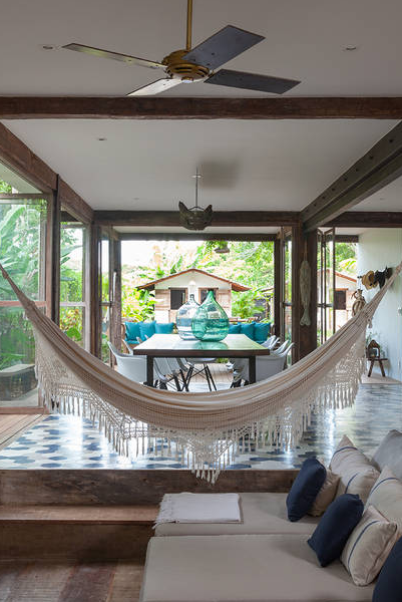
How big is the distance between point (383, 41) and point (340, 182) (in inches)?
126

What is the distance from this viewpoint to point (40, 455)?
378cm

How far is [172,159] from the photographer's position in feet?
16.6

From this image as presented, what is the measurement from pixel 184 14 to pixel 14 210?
3021 millimetres

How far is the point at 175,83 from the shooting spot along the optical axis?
87.4 inches

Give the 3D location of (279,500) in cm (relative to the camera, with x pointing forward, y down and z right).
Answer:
(297, 95, 37)

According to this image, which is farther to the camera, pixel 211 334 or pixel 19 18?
pixel 211 334

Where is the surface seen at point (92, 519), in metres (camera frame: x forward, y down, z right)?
(3.09, 1.08, -0.54)

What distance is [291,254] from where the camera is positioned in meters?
8.52

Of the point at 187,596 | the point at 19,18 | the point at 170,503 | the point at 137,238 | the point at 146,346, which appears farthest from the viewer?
the point at 137,238

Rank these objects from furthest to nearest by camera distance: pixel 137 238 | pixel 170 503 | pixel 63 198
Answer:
pixel 137 238, pixel 63 198, pixel 170 503

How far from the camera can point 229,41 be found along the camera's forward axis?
1889 millimetres

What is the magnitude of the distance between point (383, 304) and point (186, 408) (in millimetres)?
6326

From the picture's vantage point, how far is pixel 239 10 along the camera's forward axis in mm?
2365

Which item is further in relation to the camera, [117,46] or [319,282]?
[319,282]

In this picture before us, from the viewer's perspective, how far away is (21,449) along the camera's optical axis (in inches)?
154

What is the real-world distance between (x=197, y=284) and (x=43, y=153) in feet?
30.0

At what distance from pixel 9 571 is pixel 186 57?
7.80ft

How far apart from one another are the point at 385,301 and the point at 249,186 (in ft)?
11.1

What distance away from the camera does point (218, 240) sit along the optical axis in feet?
32.2

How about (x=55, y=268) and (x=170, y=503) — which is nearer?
(x=170, y=503)

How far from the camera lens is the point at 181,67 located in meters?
2.04

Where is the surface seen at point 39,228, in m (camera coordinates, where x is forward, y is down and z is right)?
(5.29, -0.61, -1.36)
